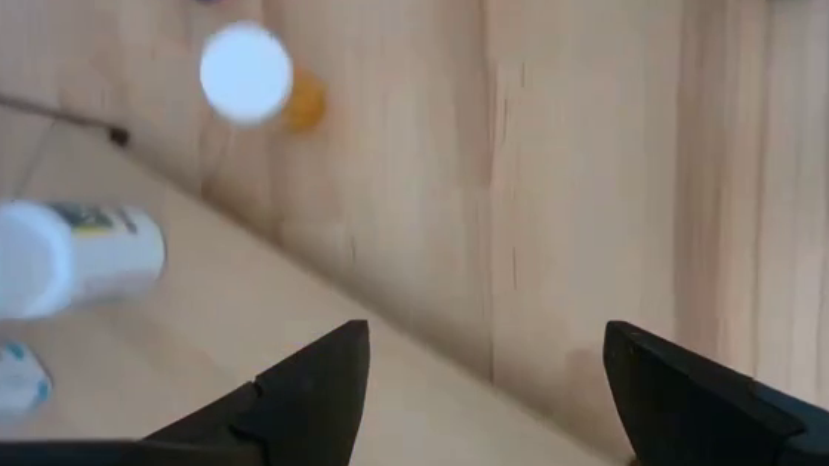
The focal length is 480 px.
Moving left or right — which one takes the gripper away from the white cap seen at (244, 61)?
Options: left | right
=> right
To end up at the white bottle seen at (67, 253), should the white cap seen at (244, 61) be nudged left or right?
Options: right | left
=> left
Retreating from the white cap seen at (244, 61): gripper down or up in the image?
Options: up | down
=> down
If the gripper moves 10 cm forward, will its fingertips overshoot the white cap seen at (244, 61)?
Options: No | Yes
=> No
